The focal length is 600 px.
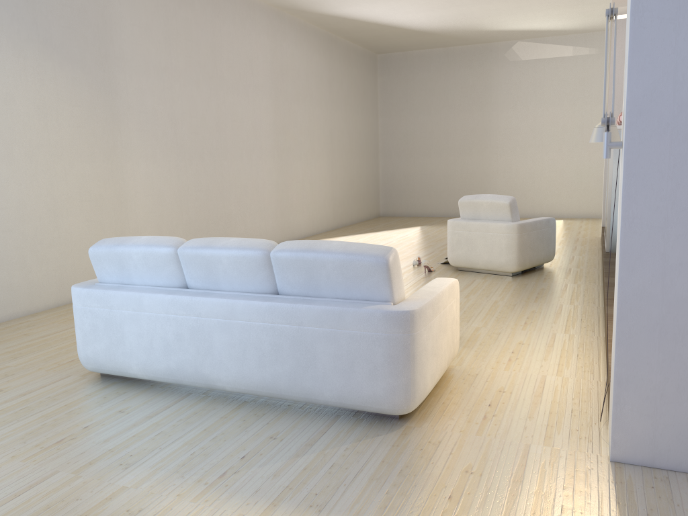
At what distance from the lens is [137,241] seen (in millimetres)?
3376

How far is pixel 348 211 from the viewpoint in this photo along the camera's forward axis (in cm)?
1191

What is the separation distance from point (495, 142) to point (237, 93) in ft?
20.8

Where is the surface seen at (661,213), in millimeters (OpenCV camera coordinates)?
(1190, -165, 2233)

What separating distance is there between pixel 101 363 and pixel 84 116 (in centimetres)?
318

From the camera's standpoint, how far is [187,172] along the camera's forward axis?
23.6 feet

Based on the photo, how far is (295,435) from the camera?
2767mm

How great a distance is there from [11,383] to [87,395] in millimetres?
595

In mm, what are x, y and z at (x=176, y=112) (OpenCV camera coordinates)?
(-1960, -1701, 6966)

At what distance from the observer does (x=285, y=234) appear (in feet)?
31.3

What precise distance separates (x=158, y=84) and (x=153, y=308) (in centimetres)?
421

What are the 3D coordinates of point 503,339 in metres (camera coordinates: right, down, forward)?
(1.11, 0.57, 4.13)

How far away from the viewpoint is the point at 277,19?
9059mm

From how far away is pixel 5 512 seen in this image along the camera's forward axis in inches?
86.8

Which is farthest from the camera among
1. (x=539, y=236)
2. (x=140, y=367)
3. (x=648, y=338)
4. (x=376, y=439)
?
(x=539, y=236)

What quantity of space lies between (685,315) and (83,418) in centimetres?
278

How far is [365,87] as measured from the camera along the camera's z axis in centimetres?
1251

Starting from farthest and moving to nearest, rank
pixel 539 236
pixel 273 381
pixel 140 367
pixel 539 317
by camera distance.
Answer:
1. pixel 539 236
2. pixel 539 317
3. pixel 140 367
4. pixel 273 381

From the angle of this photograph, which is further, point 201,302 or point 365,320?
point 201,302

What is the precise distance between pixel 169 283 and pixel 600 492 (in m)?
2.35

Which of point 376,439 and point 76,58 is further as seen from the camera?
point 76,58

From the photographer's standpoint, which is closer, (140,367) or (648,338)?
(648,338)

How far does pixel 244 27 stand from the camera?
8.22m
